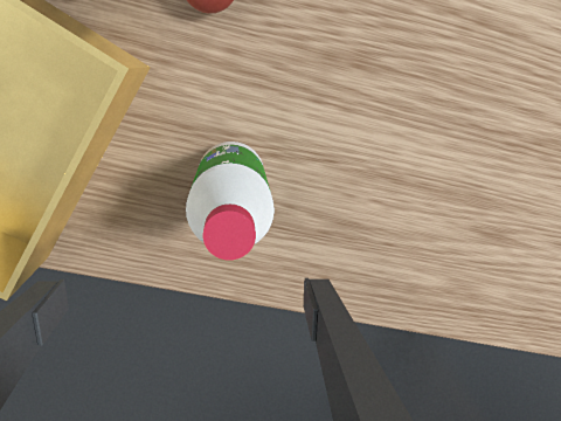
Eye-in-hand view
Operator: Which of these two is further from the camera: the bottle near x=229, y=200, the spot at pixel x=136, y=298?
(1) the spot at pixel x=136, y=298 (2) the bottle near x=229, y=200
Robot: 1
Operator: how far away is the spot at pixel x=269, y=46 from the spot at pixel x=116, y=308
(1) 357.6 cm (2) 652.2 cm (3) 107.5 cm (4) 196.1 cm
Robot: 3
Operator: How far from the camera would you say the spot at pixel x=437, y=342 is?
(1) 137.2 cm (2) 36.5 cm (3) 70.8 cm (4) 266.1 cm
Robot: 1
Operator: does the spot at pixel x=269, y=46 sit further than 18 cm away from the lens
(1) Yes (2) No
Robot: 1
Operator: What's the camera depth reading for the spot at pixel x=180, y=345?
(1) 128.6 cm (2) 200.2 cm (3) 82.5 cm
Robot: 1
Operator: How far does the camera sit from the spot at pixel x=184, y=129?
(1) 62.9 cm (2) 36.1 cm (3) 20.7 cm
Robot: 2
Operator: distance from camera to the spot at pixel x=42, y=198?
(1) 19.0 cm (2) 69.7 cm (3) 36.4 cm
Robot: 3
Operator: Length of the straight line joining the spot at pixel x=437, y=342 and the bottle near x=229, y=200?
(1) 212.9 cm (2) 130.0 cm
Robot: 2
